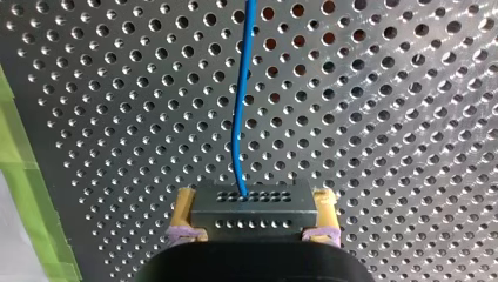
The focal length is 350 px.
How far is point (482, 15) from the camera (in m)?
0.226
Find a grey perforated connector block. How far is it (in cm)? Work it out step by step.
Location: (268, 215)
Edges: (192, 210), (316, 210)
Size in the image = 316 - 192 = 124 px
Real size ≈ 3.9 cm
Distance from the camera = focal length * real size / size in the image = 350 * 3.9 / 124 = 11.0 cm
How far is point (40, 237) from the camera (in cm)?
36.9
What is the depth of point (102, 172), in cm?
32.2
